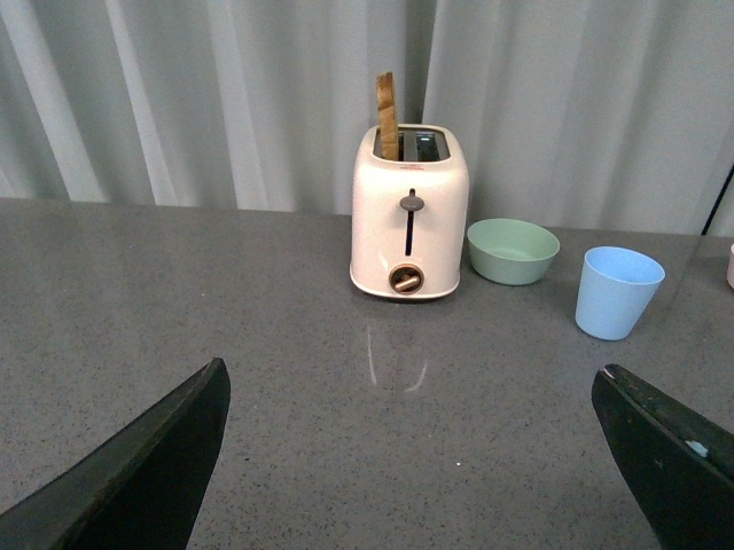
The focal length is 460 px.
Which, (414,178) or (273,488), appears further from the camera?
(414,178)

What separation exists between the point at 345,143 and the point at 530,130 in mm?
276

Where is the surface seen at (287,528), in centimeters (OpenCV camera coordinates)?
(-5.5, 17.2, 31.7)

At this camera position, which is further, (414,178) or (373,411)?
(414,178)

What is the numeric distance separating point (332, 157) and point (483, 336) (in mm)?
395

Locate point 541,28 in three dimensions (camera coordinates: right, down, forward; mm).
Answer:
(232, -336, 601)

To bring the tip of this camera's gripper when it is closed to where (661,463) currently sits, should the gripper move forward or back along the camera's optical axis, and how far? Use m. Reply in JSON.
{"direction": "back", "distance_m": 0.021}

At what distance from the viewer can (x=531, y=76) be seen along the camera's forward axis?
0.635 metres

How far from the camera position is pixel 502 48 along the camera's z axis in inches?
24.93

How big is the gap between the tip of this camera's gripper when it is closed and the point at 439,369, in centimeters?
36.9

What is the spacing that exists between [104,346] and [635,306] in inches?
22.03

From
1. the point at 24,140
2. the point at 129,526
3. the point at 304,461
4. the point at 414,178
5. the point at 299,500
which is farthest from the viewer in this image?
the point at 24,140

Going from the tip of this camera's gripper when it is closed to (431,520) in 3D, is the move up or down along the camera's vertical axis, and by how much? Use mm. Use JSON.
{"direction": "down", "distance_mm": 149}

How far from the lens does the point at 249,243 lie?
692 millimetres

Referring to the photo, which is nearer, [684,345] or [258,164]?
[684,345]

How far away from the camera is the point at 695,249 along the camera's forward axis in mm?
697

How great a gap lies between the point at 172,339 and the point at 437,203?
1.045ft

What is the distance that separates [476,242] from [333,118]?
0.284 m

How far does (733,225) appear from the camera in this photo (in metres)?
0.720

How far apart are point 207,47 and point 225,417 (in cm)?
70.3

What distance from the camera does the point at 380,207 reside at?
0.484m

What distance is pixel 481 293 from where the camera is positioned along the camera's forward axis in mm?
578

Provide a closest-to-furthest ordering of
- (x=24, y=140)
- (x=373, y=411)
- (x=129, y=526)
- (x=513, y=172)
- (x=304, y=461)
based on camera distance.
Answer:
(x=129, y=526), (x=304, y=461), (x=373, y=411), (x=513, y=172), (x=24, y=140)

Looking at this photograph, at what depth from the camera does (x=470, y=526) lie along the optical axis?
32.0cm

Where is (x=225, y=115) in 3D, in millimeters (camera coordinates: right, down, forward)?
(-218, -257, 703)

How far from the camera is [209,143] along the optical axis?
755mm

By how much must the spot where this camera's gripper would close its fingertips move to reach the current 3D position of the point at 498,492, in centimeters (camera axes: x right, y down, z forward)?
(9.0, 13.8, 24.1)
